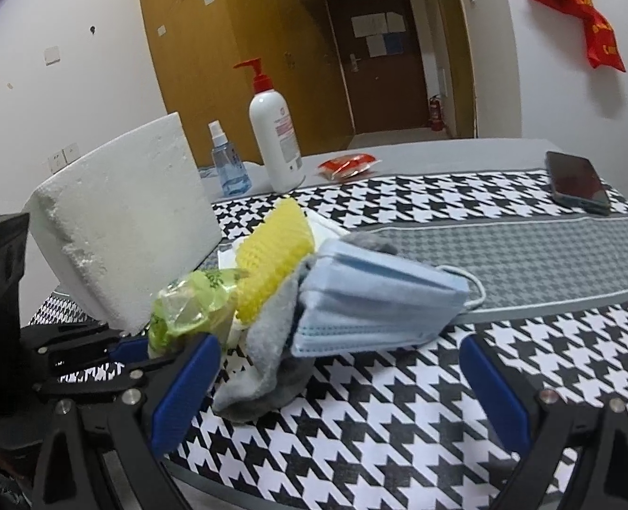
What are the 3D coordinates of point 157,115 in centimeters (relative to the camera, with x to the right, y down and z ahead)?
(-94.3, -80.9, 137.1)

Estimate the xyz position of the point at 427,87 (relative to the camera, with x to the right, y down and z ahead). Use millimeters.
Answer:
(1409, -2152, 3026)

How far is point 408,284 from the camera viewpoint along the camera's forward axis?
0.424 feet

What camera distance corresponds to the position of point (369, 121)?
11.598 ft

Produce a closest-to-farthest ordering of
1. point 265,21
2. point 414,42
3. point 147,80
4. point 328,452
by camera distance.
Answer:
point 328,452
point 147,80
point 265,21
point 414,42

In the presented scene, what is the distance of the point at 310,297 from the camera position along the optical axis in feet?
0.385

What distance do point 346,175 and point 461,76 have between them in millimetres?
2532

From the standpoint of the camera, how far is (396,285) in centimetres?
12.7

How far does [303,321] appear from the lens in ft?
0.385

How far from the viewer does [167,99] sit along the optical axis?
1.392 metres

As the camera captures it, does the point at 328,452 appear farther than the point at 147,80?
No

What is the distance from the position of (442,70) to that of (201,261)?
3.297 m

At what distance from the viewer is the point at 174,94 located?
4.470 ft

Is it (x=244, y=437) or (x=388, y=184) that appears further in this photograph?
(x=388, y=184)

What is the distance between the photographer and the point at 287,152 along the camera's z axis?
1.265 ft

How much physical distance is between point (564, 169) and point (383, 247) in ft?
1.043

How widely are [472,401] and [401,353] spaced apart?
52mm

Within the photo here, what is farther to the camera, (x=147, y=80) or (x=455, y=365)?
(x=147, y=80)

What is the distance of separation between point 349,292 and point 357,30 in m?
3.941

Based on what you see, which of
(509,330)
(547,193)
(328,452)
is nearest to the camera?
(328,452)

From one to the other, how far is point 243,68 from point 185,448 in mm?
1545

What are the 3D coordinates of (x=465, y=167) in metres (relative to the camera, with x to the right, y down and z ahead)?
(0.204, -0.119, 0.339)

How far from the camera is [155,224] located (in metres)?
0.246
